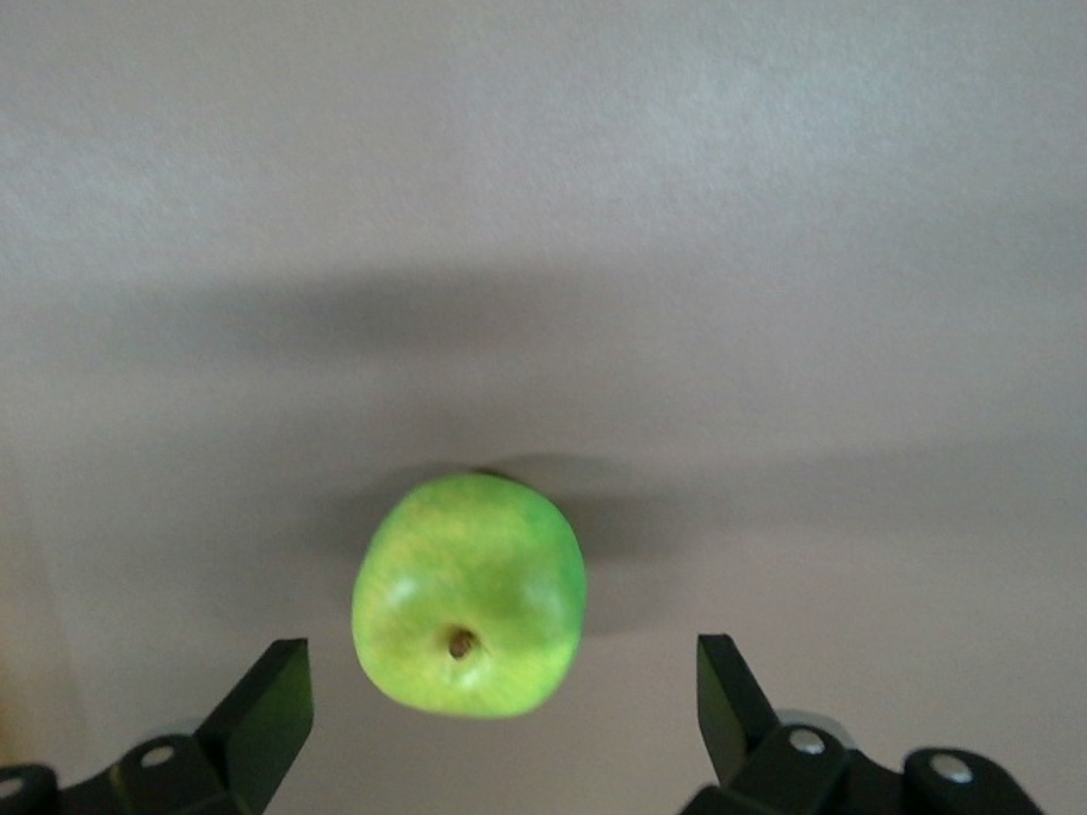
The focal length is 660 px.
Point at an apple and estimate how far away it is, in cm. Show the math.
Location: (471, 596)
Edge pixels: (441, 715), (501, 478)
Size in pixels = sqrt((501 - 441)**2 + (715 - 478)**2) = 244 px
Physical size ~ 7.9 cm
Depth = focal length * physical size / size in pixels = 660 * 7.9 / 244 = 21.4 cm
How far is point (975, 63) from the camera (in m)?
0.211
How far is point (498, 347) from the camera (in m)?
0.244
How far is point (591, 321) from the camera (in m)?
0.240
